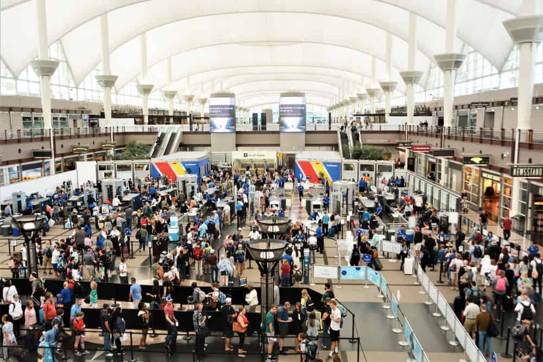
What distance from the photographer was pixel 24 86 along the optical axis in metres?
44.8

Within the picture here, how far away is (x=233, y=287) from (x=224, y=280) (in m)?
1.55

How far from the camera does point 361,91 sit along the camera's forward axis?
7500 centimetres

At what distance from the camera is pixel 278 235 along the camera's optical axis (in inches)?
448

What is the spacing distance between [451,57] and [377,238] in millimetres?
18134

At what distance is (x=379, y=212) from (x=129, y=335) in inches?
550

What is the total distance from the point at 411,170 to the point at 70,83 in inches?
1566

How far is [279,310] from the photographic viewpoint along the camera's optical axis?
977 centimetres

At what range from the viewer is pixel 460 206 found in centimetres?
2323

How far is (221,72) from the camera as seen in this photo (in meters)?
78.2

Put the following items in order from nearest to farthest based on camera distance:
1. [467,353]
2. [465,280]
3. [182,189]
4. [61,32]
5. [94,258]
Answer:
[467,353] → [465,280] → [94,258] → [182,189] → [61,32]

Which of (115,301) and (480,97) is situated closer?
(115,301)

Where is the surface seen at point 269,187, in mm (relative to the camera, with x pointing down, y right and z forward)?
(381, -149, 28578)

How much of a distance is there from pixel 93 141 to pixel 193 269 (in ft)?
87.8

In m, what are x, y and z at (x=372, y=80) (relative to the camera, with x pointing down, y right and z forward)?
(-13.11, 13.18, 60.88)

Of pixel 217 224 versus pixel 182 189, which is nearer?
pixel 217 224

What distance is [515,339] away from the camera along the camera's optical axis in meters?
8.74

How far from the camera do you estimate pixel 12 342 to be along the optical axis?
964 centimetres

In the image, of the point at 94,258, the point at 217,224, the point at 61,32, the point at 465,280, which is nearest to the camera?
the point at 465,280

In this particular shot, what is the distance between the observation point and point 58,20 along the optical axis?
37.9 m

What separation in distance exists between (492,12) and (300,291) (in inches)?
1455

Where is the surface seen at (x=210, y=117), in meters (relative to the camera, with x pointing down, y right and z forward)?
(-6.03, -5.77, 44.62)

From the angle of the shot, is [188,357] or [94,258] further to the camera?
[94,258]
